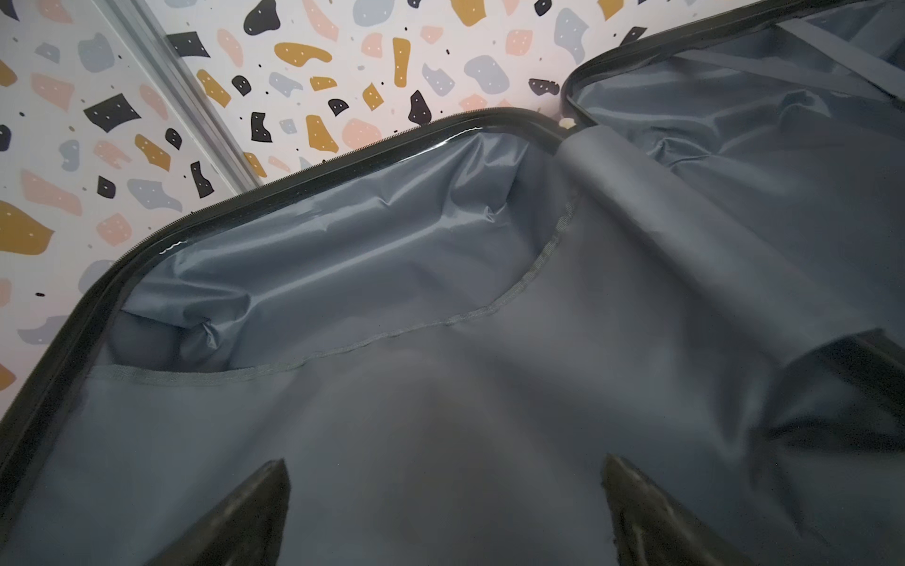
[INFO] tool tip to the zipper @ (384, 152) along axis: 27 cm
[INFO] left-right and up-down from the gripper's centerline to the zipper @ (384, 152): Left: 6 cm; up: 6 cm
